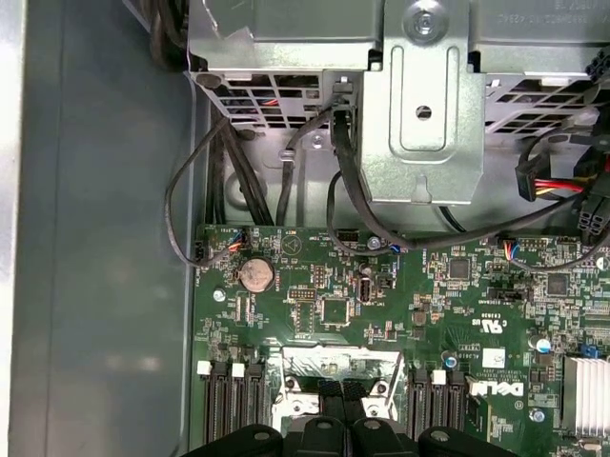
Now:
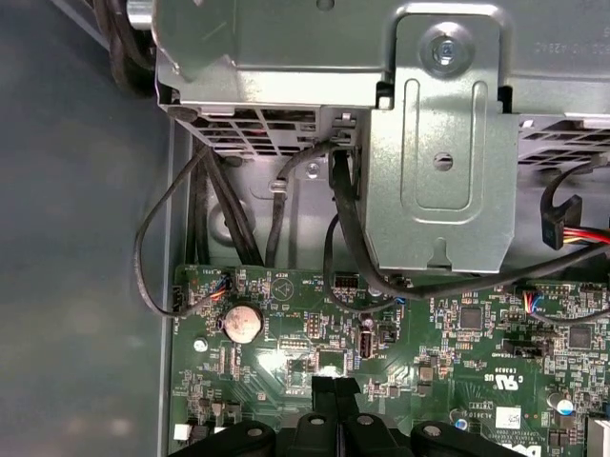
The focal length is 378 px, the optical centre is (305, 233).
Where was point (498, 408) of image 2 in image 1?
[485, 350]
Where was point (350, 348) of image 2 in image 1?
[352, 297]
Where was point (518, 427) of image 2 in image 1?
[502, 366]
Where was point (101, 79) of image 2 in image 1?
[141, 53]
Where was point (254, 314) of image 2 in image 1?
[267, 266]
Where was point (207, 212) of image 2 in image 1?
[224, 181]
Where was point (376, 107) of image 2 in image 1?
[368, 69]
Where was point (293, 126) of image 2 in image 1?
[300, 93]
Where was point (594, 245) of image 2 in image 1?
[565, 199]
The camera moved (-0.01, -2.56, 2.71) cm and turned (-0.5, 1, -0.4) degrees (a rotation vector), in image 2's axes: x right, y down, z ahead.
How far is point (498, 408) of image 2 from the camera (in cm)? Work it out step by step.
Same point in image 1: (485, 350)
Lens distortion: small
Without the rotation = (485, 350) rotated by (0.5, -1, 0.4) degrees = (476, 347)
Disparity in y = 347 - 408 = -61 px
Pixels from centre = 347 - 233 = 114 px
Depth = (focal length * move down - pixels from centre * move ahead) / disparity = (378 * (-2.56) - 114 * 2.71) / (-61) = (-967.68 - 308.94) / (-61) = -1276.62 / (-61) = 20.9 cm
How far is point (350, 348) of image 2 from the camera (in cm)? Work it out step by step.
Same point in image 1: (352, 297)
Lens distortion: small
Without the rotation = (352, 297) rotated by (0.5, -1, 0.4) degrees = (345, 294)
Disparity in y = 294 - 348 = -54 px
Pixels from centre = 294 - 233 = 61 px
Depth = (focal length * move down - pixels from centre * move ahead) / disparity = (378 * (-2.56) - 61 * 2.71) / (-54) = (-967.68 - 165.31) / (-54) = -1132.99 / (-54) = 21.0 cm
